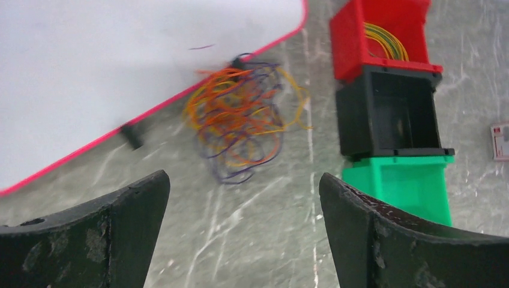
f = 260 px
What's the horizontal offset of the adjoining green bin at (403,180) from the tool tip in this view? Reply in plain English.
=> 0.250 m right, more or less.
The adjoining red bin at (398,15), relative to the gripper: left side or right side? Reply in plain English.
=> Looks like right.
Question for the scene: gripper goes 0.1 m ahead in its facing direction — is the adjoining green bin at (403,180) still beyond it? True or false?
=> true
